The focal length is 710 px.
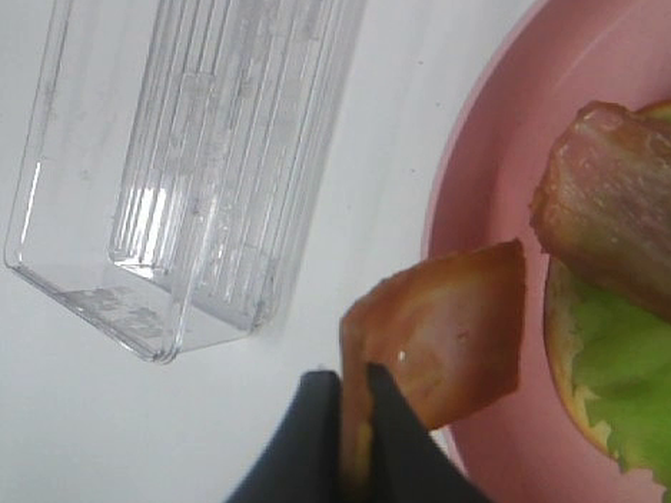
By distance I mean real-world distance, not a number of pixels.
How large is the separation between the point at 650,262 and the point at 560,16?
2.88 inches

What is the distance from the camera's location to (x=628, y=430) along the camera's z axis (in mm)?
174

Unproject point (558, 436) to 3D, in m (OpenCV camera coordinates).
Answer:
(0.062, 0.052, 0.203)

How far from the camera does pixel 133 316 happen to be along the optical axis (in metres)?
0.298

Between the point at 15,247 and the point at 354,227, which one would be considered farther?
the point at 15,247

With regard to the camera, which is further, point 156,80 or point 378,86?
point 156,80

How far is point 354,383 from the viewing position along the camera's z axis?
0.358 ft

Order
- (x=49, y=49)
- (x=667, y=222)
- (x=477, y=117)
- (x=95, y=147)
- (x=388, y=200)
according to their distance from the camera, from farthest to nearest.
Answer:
(x=95, y=147)
(x=49, y=49)
(x=388, y=200)
(x=477, y=117)
(x=667, y=222)

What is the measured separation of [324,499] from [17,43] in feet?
1.477

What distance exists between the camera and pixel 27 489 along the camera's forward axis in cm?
41.0

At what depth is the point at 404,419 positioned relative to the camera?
0.320ft

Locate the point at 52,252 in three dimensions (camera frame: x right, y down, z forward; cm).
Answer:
(-14.7, 0.0, 37.2)

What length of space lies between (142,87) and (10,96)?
0.470ft

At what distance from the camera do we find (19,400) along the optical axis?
0.424m

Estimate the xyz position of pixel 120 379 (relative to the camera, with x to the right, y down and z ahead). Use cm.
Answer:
(-10.7, 6.4, 36.0)

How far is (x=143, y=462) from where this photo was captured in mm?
344

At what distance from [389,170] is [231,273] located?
0.090 m

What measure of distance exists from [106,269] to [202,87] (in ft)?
0.348

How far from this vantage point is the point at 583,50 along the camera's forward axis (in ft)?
0.666

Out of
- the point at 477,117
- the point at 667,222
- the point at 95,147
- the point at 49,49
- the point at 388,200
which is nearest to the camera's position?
the point at 667,222

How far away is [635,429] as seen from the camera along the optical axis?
174 millimetres

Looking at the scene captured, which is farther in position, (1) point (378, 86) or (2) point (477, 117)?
(1) point (378, 86)

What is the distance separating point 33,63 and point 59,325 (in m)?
0.164
